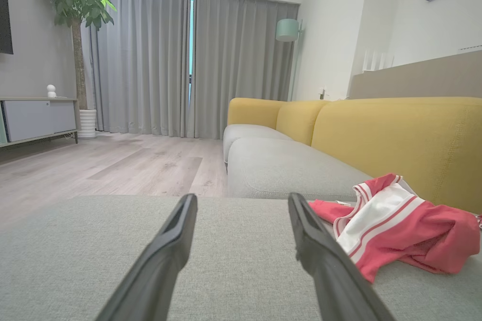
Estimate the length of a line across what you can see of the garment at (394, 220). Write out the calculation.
Actual span ≈ 12.4 cm
Edges: (390, 173), (399, 260)
Span in pixels = √((399 − 390)² + (260 − 173)²) = 87 px
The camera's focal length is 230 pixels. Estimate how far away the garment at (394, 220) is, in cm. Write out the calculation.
Distance = focal length × actual span / span in pixels = 230 × 12.4 / 87 = 32.8 cm
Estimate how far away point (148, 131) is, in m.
3.73
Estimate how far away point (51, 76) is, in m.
2.58
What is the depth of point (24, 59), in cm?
218.1
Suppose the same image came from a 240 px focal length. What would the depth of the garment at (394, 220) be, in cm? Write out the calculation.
Distance = focal length × actual span / span in pixels = 240 × 12.4 / 87 = 34.2 cm
